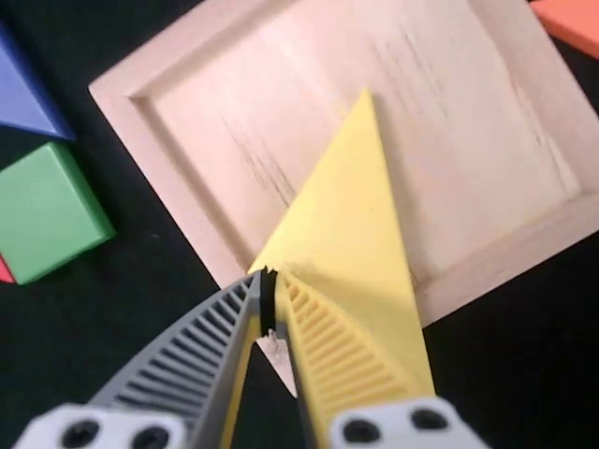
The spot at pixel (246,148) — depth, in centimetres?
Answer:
13.4 centimetres
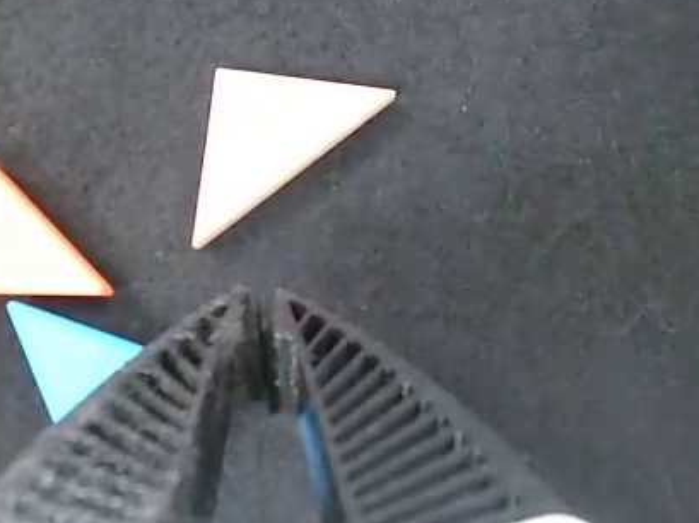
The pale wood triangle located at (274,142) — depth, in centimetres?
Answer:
14.7 centimetres
